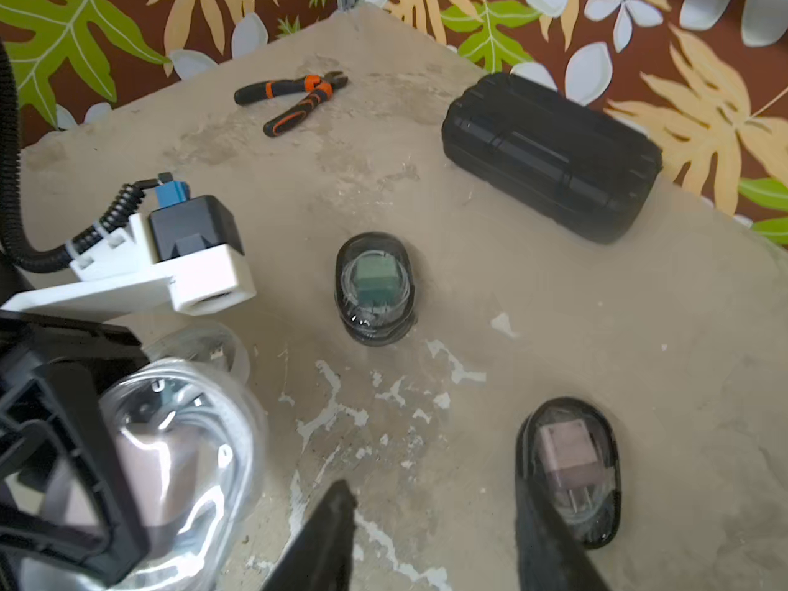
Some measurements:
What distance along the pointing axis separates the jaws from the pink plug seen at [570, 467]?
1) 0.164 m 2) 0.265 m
1)
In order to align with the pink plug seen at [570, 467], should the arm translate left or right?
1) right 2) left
1)
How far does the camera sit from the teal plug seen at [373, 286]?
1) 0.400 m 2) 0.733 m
1)
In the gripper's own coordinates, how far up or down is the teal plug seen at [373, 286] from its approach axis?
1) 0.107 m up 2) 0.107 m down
2)
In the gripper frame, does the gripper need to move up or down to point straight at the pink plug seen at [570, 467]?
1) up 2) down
2)
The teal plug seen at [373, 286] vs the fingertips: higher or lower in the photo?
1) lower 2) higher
2)
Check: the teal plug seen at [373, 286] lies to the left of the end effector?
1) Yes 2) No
1)
